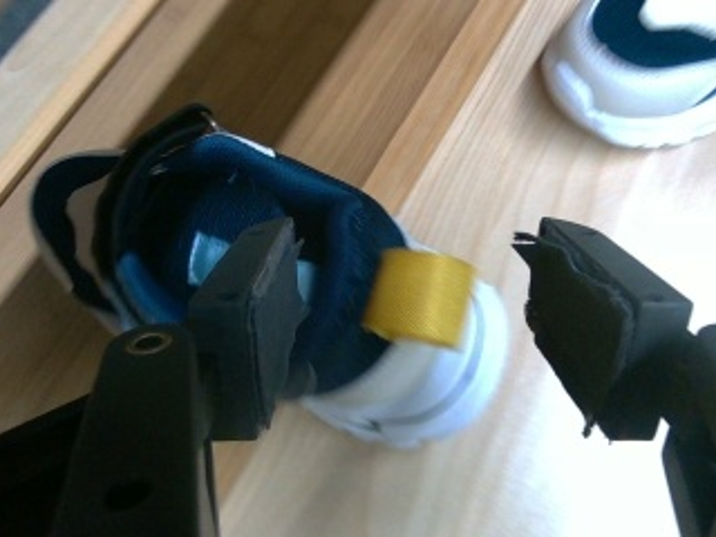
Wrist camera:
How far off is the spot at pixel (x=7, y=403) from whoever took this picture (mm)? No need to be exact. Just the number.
253

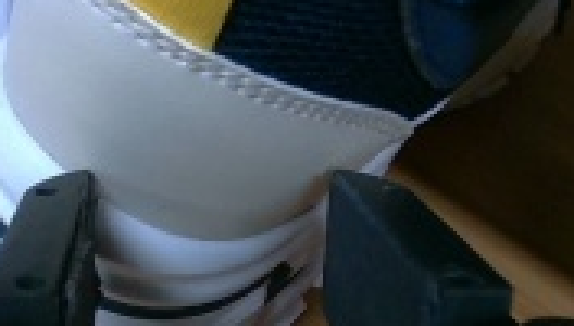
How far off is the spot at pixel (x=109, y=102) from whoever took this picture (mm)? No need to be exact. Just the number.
84

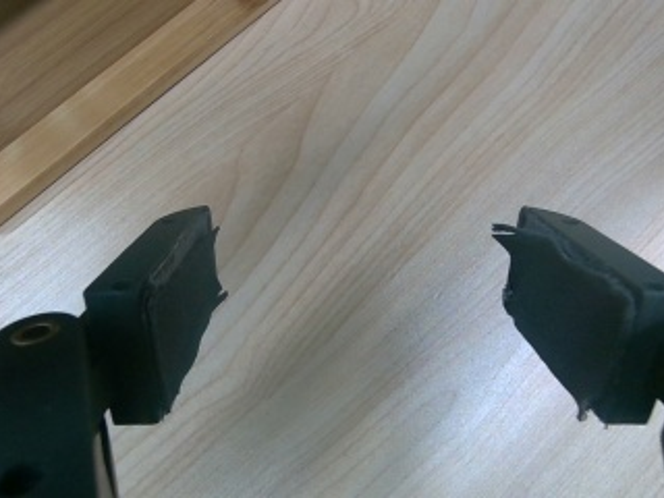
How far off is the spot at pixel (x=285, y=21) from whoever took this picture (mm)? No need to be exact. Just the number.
212

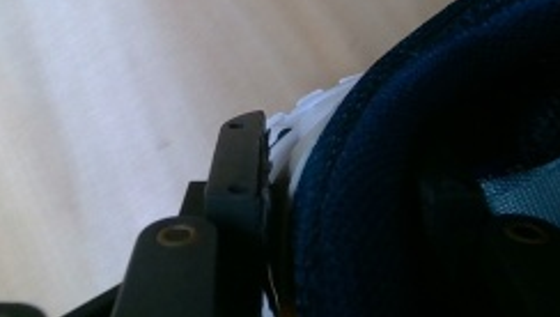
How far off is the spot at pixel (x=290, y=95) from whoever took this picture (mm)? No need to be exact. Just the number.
174

